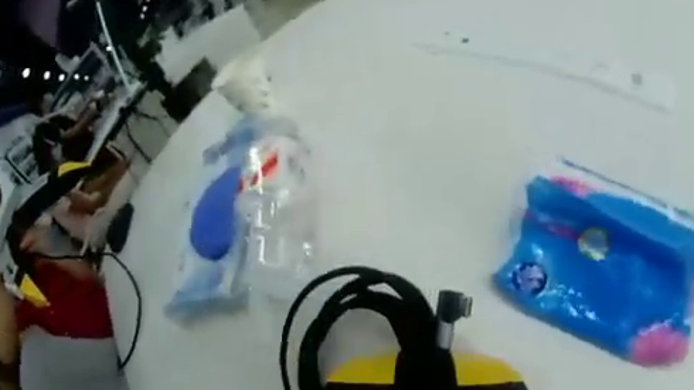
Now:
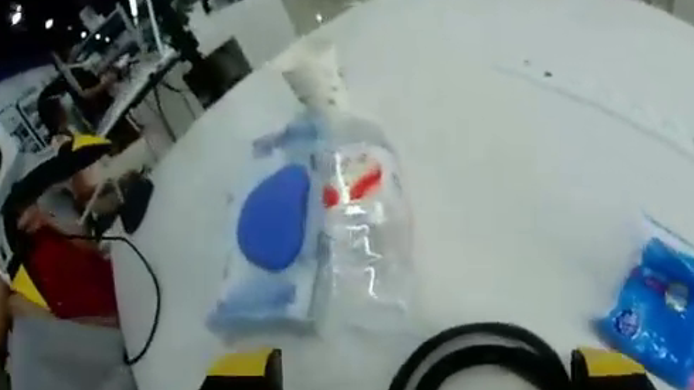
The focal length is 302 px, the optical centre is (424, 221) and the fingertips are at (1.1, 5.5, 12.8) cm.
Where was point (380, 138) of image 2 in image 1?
[291, 130]
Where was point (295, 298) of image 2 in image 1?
[222, 279]
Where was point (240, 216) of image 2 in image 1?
[192, 218]
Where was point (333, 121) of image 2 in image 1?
[266, 122]
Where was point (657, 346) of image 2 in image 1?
[573, 305]
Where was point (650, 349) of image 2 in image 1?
[564, 308]
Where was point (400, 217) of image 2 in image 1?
[302, 198]
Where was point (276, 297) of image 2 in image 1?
[211, 280]
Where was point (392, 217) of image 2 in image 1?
[295, 199]
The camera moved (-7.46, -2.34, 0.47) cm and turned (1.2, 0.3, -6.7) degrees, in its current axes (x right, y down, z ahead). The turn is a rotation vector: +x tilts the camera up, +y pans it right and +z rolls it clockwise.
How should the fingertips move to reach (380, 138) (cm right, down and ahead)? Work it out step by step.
Same point in image 1: (291, 130)
Lens distortion: too large to triangulate
Estimated depth ≈ 23.9 cm
Right of the camera ≈ -3.7 cm
Down from the camera ≈ -6.9 cm
From the fingertips = (right, down, depth) − fingertips = (-3.7, -6.9, 23.9) − (1.1, 5.5, 12.8) = (-4.8, -12.4, 11.1) cm
Between the fingers? no
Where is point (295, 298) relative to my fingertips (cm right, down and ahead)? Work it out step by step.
Same point in image 1: (222, 279)
Lens distortion: too large to triangulate
Estimated depth ≈ 18.6 cm
Right of the camera ≈ -8.8 cm
Down from the camera ≈ 5.2 cm
From the fingertips = (right, down, depth) − fingertips = (-8.8, 5.2, 18.6) − (1.1, 5.5, 12.8) = (-9.9, -0.3, 5.8) cm
Between the fingers? no
